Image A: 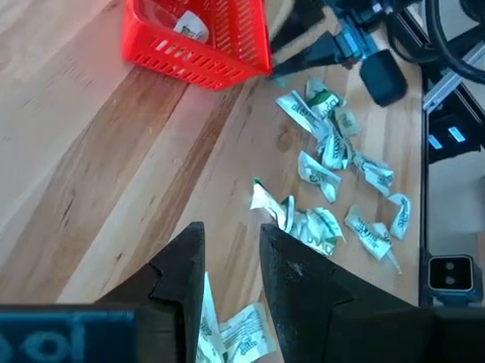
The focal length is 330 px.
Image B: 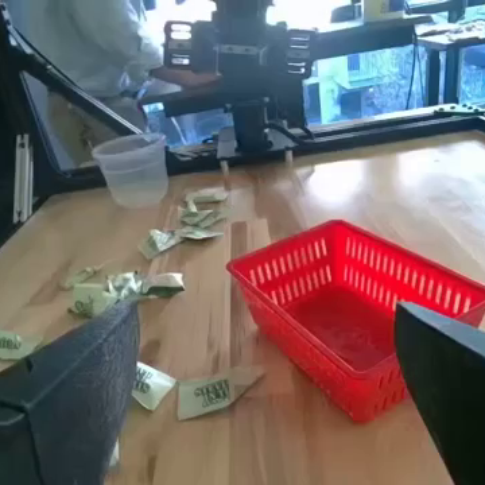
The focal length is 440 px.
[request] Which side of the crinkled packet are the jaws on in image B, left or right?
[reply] right
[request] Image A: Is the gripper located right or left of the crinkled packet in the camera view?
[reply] left
